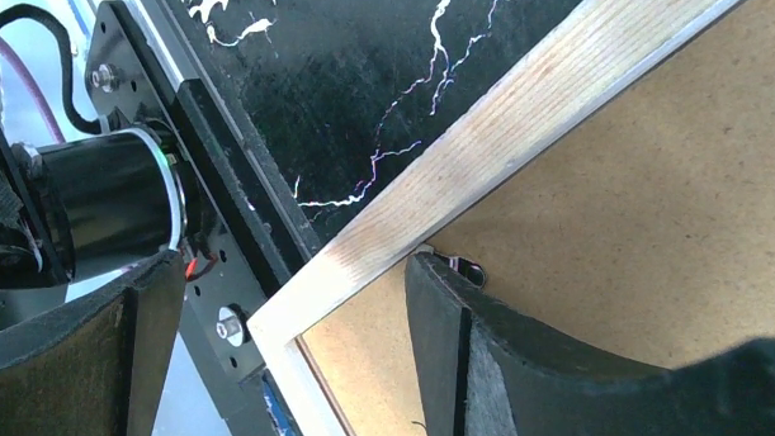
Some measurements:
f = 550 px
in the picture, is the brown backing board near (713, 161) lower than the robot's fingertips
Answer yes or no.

no

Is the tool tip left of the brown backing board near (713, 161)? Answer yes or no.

yes

